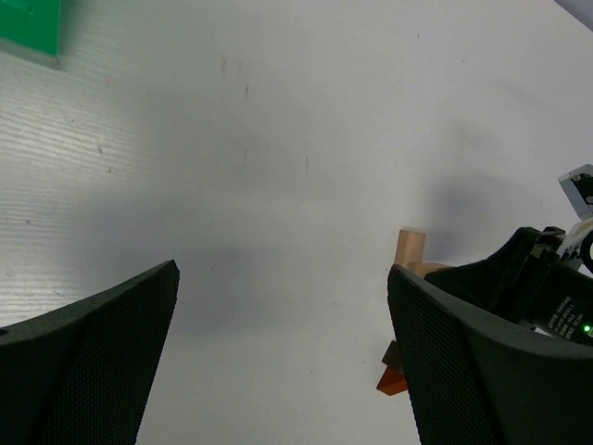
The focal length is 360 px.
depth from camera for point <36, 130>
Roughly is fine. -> It's about 25cm away.
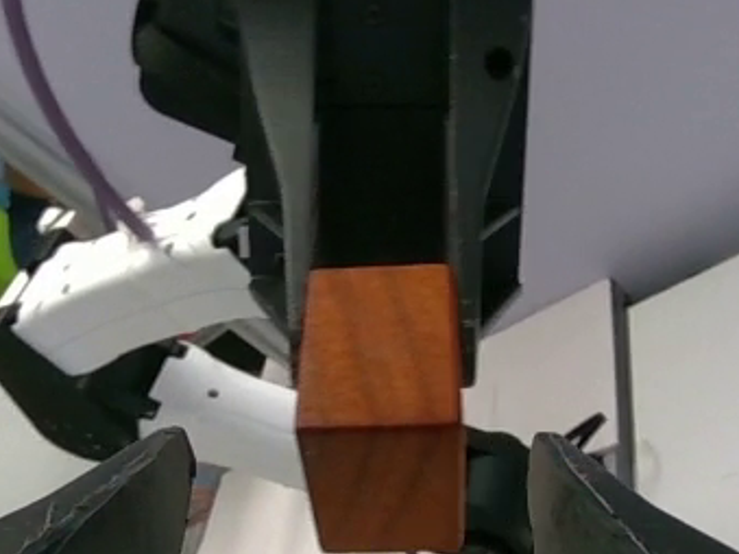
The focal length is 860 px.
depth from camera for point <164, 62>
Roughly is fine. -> It's about 32cm away.
